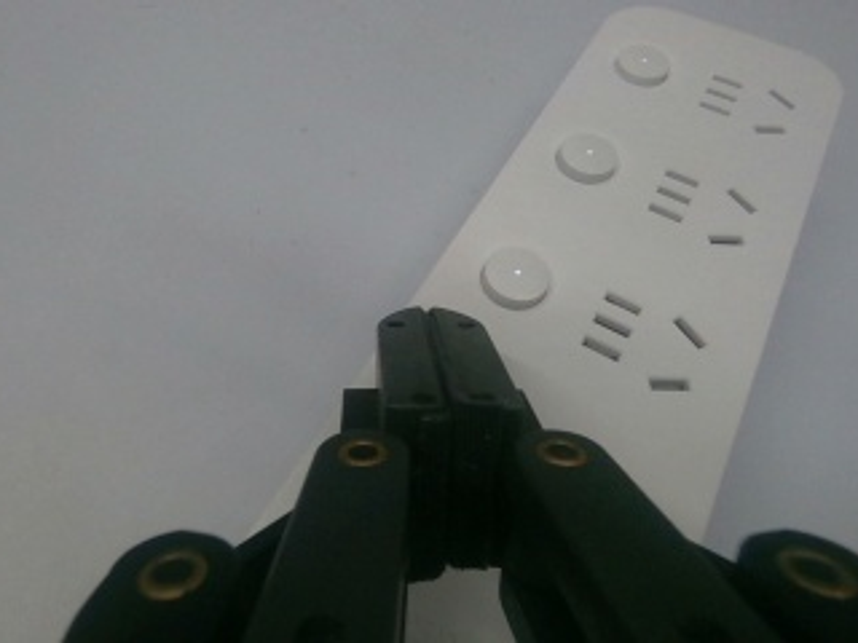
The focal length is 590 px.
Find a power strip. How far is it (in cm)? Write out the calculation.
Pixel: (615, 258)
Endpoints: (523, 139), (772, 312)
Size in the image = sqrt((772 - 523)**2 + (312 - 139)**2) = 303 px
True size ~ 7.0 cm
Distance = focal length * true size / size in the image = 590 * 7.0 / 303 = 13.6 cm
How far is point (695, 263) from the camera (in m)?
0.130
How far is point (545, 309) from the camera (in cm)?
12.4
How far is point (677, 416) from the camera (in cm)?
11.1
